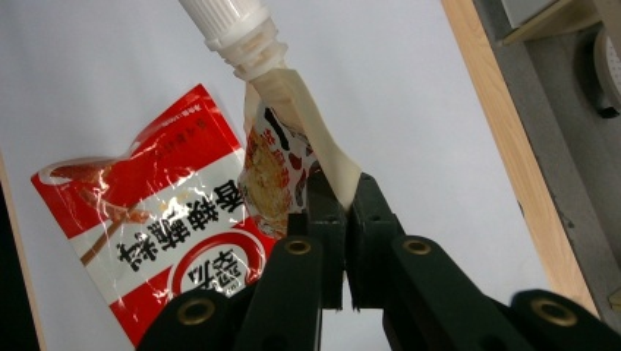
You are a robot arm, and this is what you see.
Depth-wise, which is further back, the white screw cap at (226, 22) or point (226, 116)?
It would be point (226, 116).

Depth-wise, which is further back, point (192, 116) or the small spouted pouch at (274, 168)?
It would be point (192, 116).

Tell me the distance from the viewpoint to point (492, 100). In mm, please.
Somewhere near 449 millimeters.

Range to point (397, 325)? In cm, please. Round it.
I'd say 7 centimeters.

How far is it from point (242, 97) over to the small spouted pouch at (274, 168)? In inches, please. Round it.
I'd say 8 inches.

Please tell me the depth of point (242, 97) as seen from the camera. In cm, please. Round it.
Point (242, 97) sits about 31 centimeters away.

